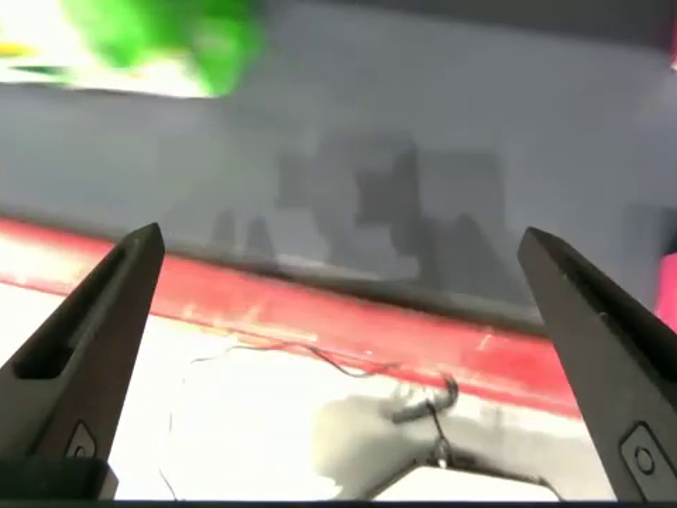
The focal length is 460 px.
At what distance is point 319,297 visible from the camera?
0.206 metres

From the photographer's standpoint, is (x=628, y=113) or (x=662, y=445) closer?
(x=662, y=445)

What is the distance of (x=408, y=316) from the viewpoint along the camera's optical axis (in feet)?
0.673

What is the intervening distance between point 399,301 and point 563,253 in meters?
0.098

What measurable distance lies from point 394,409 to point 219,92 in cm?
93.8

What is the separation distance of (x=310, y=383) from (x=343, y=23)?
2.952ft

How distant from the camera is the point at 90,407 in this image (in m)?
0.080

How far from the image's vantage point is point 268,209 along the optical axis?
212mm

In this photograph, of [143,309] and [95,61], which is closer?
[143,309]

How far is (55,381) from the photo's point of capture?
0.073 metres

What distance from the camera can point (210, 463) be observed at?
1.033 m

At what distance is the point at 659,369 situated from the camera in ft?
0.280

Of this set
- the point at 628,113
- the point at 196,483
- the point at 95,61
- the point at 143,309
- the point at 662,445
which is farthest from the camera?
the point at 196,483

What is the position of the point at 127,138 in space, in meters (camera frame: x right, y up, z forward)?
(-0.103, 0.056, 0.221)

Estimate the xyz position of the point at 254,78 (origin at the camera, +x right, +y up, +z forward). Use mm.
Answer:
(-42, 87, 228)

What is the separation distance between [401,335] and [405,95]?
0.376 feet

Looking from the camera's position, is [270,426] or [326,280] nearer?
[326,280]

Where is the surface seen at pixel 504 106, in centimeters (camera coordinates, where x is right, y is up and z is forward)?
(7.9, 7.0, 22.5)

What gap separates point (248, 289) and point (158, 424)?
3.225ft

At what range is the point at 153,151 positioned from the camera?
0.718 ft

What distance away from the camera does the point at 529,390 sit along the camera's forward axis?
212 millimetres

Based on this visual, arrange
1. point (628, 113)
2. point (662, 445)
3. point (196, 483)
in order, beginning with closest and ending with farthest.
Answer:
1. point (662, 445)
2. point (628, 113)
3. point (196, 483)

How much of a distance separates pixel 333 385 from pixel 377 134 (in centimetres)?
88.8
